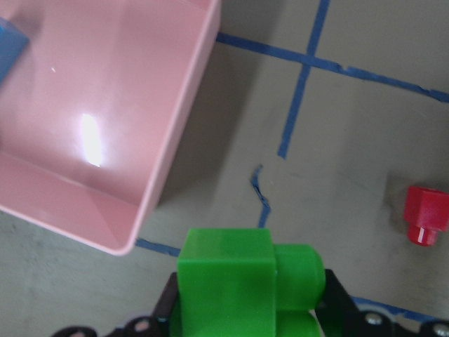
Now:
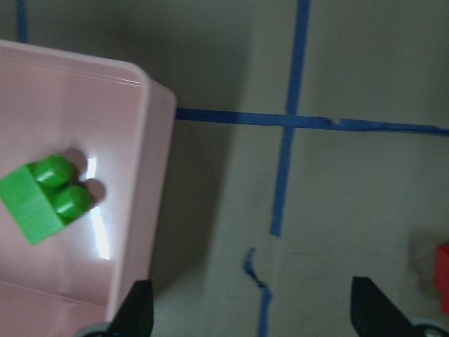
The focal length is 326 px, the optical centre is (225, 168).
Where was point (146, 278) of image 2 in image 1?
[164, 178]
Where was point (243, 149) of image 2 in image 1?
[267, 78]
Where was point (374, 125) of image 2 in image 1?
[374, 75]
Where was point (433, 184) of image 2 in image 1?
[413, 131]
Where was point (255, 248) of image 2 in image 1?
[262, 166]
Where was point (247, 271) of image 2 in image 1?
[253, 185]
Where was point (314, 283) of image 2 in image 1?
[307, 203]
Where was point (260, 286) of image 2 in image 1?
[262, 200]
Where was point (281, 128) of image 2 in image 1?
[301, 64]
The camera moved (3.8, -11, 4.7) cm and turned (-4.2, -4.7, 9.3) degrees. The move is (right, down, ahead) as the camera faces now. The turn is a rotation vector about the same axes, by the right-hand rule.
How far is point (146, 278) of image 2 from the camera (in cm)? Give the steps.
Match in image 1: (164, 178)
Lens distortion: small
With the camera's turn undone = (164, 178) rotated by (4.2, 4.7, -9.3) degrees = (192, 162)
Shift in y = 162 - 278 = -116 px
Pixels from centre = 162 - 168 = -6 px
Depth = (focal length * move down - pixels from centre * move ahead) / shift = (326 * (-11) - (-6) * 4.7) / (-116) = (-3586 - (-28.2)) / (-116) = -3557.8 / (-116) = 30.7 cm
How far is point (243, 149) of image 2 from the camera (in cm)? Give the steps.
Match in image 1: (267, 78)
Lens distortion: small
With the camera's turn undone = (267, 78) rotated by (4.2, 4.7, -9.3) degrees = (278, 42)
Shift in y = 42 - 149 = -107 px
Pixels from centre = 42 - 168 = -126 px
Depth = (focal length * move down - pixels from centre * move ahead) / shift = (326 * (-11) - (-126) * 4.7) / (-107) = (-3586 - (-592.2)) / (-107) = -2993.8 / (-107) = 28.0 cm
